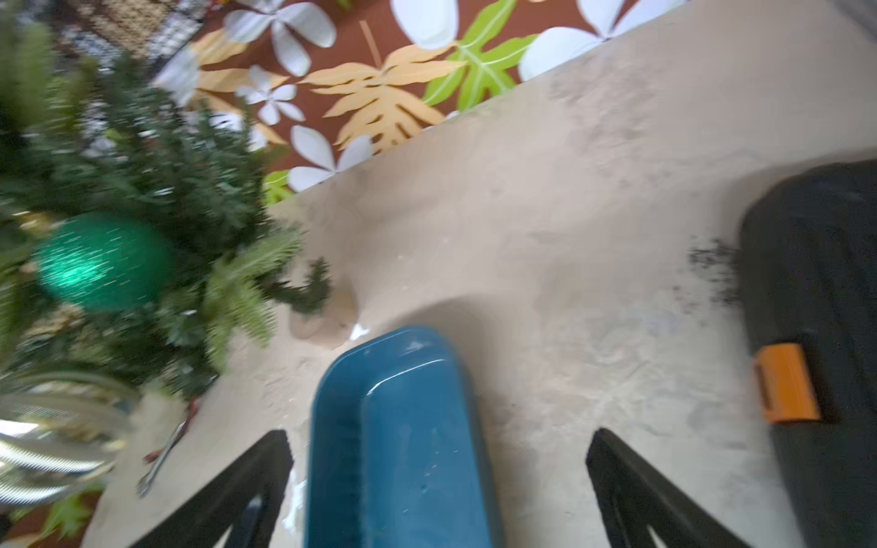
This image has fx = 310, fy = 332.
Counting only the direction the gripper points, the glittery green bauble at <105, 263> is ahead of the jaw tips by 0.119 metres.
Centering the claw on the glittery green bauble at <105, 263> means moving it 0.220 metres left and 0.003 metres up.
